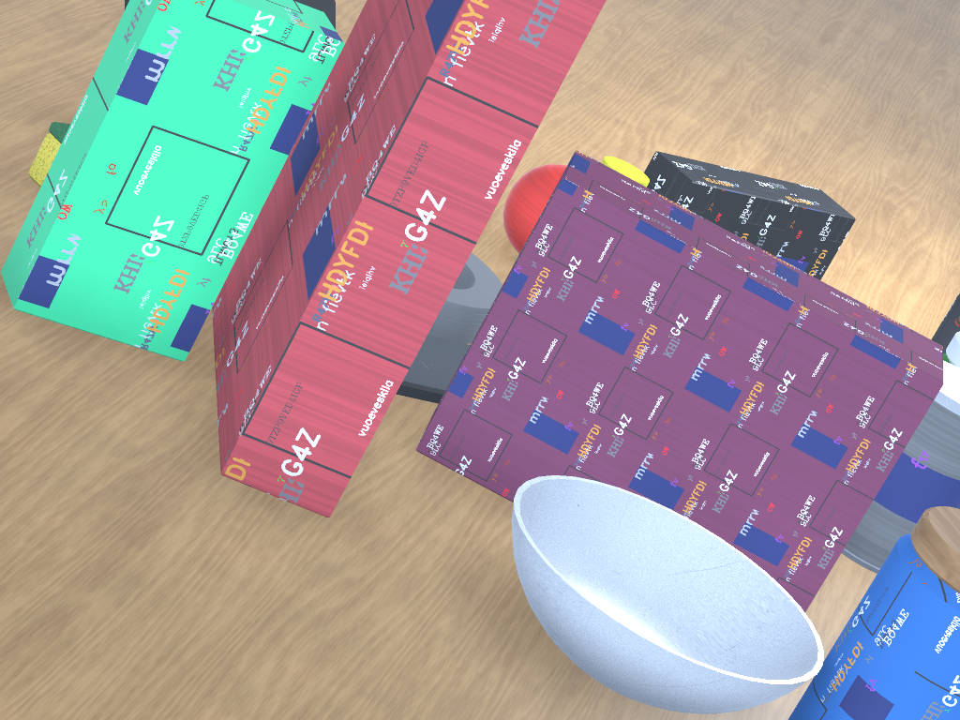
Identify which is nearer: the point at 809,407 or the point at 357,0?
the point at 809,407

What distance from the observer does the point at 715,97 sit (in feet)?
8.235

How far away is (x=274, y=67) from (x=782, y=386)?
297 mm

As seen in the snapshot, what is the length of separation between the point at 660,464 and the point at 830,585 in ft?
0.584

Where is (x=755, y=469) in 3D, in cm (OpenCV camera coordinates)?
(13.7, 5.4, 150.2)

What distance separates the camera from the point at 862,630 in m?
1.392

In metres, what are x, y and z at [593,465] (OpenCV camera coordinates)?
(0.057, 0.053, 1.513)

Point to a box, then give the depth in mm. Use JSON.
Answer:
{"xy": [169, 167], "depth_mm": 1427}

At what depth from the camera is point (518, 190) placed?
186.4 centimetres

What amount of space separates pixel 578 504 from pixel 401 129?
232 mm

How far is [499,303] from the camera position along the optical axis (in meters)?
1.495

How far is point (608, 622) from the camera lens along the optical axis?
1.332 meters

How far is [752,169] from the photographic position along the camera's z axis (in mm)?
2358

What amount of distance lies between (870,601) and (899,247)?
99.8 centimetres

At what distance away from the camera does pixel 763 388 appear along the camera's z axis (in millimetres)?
1489

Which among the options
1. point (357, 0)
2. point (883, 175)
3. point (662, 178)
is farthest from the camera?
point (883, 175)

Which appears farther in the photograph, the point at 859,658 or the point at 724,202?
the point at 724,202

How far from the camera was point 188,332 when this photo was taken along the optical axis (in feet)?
4.838
